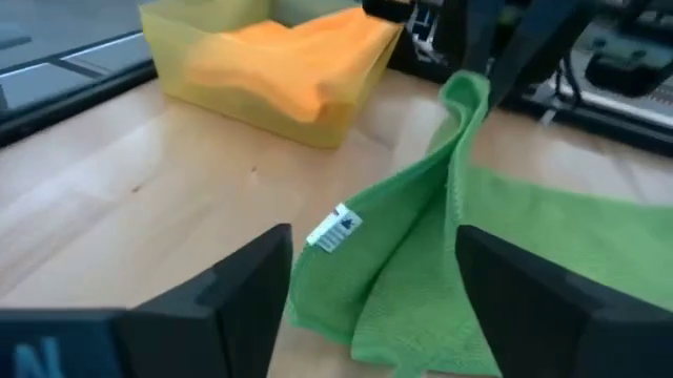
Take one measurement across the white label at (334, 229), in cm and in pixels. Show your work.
Physical span ≈ 2.0 cm
Opposite edges: (319, 246), (352, 211)
Apparent span = √((352 − 319)² + (246 − 211)²) = 48 px
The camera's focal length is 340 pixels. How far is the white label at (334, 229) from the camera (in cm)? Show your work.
Distance = focal length × physical span ÷ apparent span = 340 × 2.0 ÷ 48 = 14.2 cm
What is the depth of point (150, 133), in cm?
26.0
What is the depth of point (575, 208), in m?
0.30
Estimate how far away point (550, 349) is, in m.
0.06
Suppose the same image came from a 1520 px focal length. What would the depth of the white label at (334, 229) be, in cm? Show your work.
Distance = focal length × physical span ÷ apparent span = 1520 × 2.0 ÷ 48 = 63.3 cm
